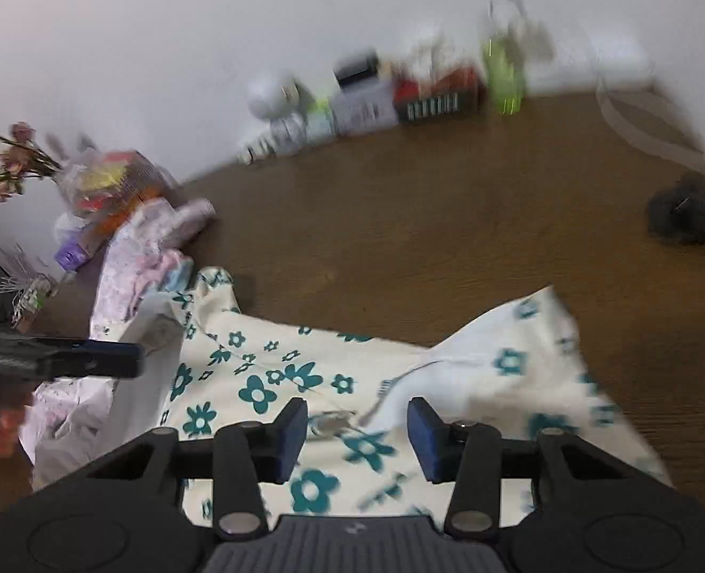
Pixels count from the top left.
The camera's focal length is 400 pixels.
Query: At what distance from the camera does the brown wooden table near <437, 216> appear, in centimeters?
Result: Looks like 34.0 centimeters.
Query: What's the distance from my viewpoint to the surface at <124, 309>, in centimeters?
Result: Approximately 44.6 centimeters.
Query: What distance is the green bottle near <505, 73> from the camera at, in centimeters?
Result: Looks like 41.6 centimeters.
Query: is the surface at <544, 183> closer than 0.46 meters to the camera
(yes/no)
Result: yes
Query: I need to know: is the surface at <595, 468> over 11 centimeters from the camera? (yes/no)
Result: no
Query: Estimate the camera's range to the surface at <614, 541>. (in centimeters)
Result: Maybe 4.2 centimeters.
